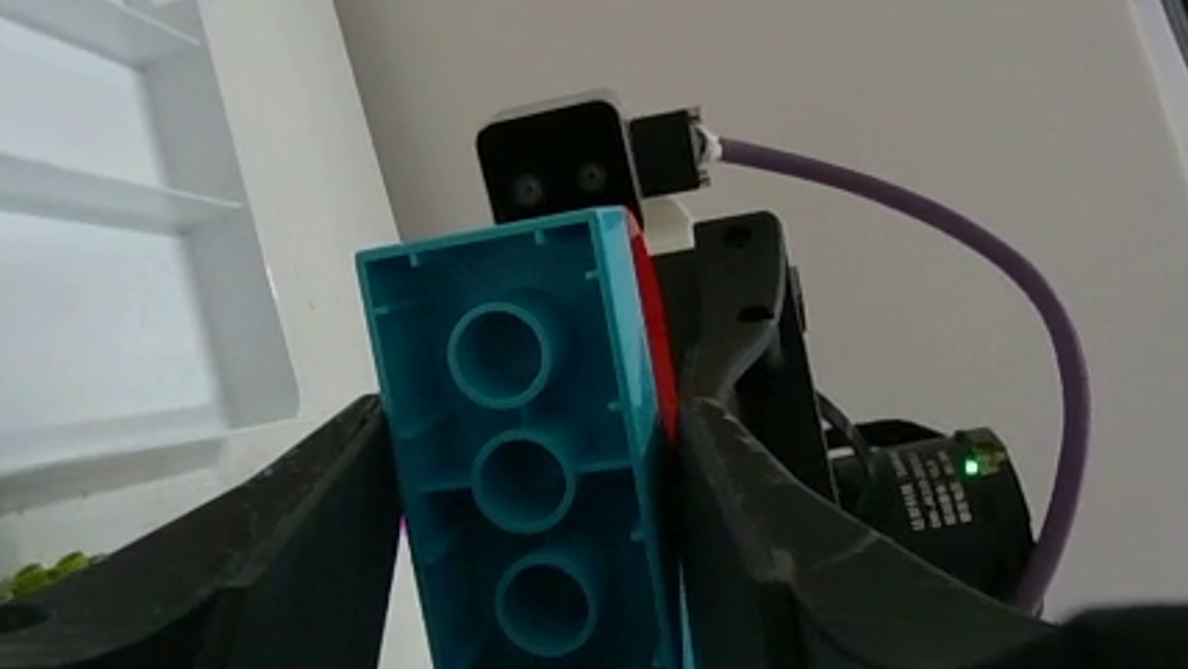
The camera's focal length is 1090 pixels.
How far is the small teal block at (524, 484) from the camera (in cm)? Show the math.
True size ≈ 3.4 cm
Endpoints: (403, 506), (663, 460)
Size in the image = √((663 - 403)² + (506 - 460)²) = 264 px
Distance = focal length · true size / size in the image = 1090 · 3.4 / 264 = 14.0 cm
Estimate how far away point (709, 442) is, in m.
0.124
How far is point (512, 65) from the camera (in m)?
0.819
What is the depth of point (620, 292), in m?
0.136
